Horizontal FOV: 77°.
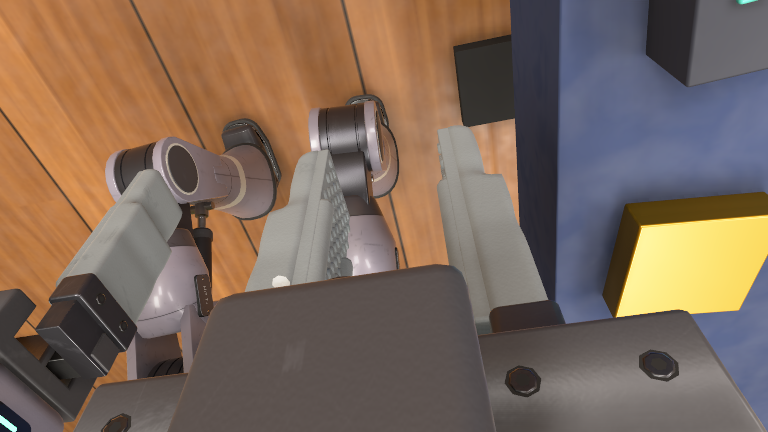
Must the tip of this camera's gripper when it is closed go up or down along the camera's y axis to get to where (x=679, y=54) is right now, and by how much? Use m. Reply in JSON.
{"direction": "up", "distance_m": 0.070}

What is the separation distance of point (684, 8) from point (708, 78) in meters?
0.038

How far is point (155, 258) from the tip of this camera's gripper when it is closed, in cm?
11.6

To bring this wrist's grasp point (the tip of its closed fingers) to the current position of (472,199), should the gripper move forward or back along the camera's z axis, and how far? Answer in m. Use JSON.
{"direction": "back", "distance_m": 0.043}

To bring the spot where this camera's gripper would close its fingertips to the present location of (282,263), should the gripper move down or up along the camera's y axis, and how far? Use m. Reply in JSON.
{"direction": "down", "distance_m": 0.024}

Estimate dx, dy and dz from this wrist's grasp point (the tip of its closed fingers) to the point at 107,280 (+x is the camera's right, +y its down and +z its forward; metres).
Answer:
(-0.103, 0.037, 0.018)

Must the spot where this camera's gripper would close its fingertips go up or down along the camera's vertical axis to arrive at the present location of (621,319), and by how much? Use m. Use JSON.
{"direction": "down", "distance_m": 0.029}

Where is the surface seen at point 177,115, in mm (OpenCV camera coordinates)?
(-486, -237, 1134)

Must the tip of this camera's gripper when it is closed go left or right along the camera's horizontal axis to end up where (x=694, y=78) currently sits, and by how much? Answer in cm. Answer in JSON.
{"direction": "right", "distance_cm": 15.6}

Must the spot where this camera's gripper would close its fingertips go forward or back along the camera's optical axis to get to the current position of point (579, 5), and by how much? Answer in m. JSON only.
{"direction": "forward", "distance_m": 0.113}

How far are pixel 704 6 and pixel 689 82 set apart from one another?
0.038 metres

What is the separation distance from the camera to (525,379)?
66 millimetres

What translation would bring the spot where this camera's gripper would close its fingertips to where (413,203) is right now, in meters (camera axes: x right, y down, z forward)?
(0.077, -0.020, 1.140)

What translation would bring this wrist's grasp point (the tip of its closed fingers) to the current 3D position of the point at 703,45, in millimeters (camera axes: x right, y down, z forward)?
(154, -70, 77)

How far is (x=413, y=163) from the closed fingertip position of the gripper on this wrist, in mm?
1072

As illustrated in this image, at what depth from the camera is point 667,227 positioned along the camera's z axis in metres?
0.334

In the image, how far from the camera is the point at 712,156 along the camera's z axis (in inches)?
13.07

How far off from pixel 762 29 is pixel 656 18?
0.164 feet

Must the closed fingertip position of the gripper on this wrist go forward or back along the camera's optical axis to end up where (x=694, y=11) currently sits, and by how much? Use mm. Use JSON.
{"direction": "forward", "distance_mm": 69}

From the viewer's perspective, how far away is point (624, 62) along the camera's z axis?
0.955 ft
